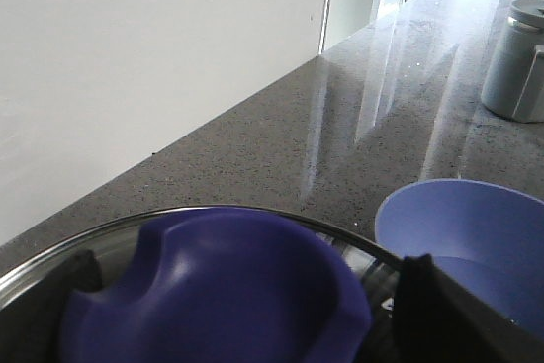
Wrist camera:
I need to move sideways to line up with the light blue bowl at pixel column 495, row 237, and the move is eighteen centimetres right.
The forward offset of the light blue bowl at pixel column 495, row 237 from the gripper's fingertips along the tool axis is twenty-two centimetres.
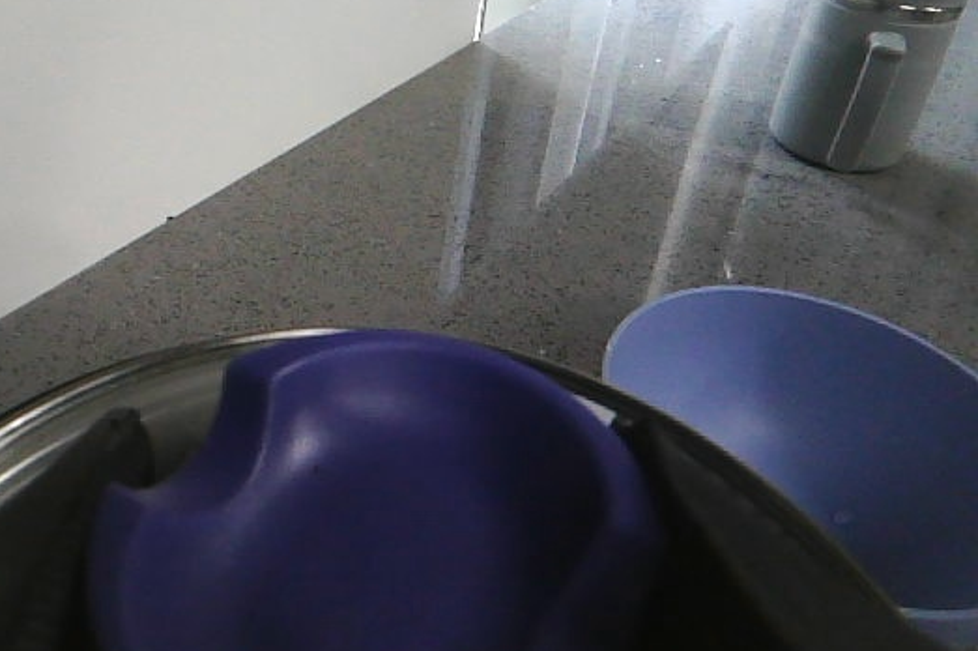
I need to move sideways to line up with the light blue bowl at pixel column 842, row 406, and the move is nineteen centimetres right.
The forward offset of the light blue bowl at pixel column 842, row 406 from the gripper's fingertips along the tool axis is twenty-two centimetres.
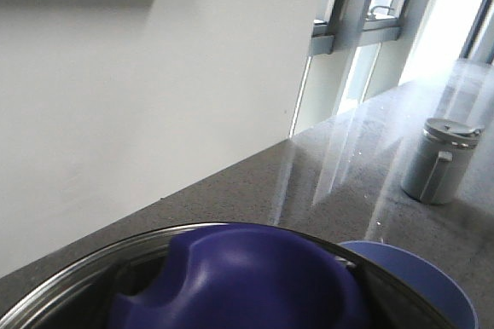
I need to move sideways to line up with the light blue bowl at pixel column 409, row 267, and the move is nineteen centimetres right.
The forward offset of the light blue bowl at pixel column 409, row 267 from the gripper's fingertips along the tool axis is thirty centimetres.
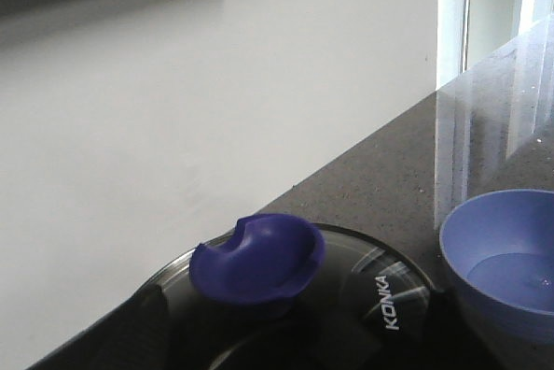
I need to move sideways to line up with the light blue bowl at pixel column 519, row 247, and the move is twenty-one centimetres right.
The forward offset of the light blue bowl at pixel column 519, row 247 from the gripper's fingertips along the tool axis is twenty-eight centimetres.
